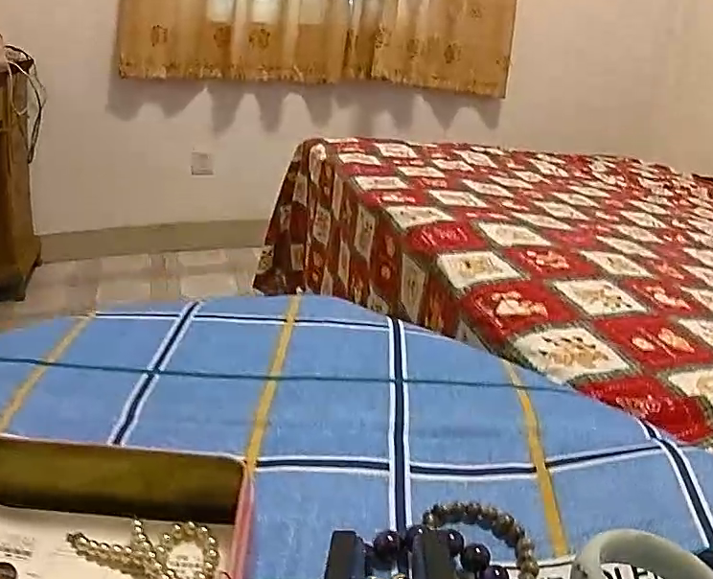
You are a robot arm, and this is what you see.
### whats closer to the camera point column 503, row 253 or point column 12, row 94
point column 503, row 253

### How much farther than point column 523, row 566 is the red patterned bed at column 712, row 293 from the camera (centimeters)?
42.0 cm

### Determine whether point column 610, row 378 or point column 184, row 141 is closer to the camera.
point column 610, row 378

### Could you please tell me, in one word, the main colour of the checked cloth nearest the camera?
Blue

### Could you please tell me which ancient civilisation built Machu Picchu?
Machu Picchu was built by the Inca civilisation in the fifteenth century.

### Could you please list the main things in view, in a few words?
Beds or covered surfaces, curtains, beaded jewellery, open box

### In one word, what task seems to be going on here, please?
Sorting

